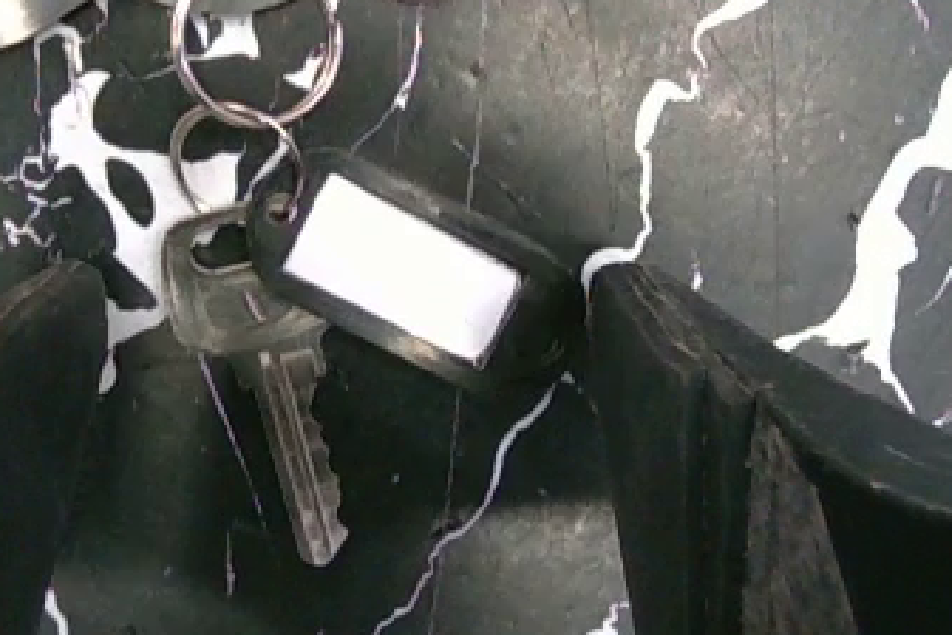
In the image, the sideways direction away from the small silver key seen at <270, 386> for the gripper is right.
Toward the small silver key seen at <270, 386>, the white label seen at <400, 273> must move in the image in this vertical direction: down.
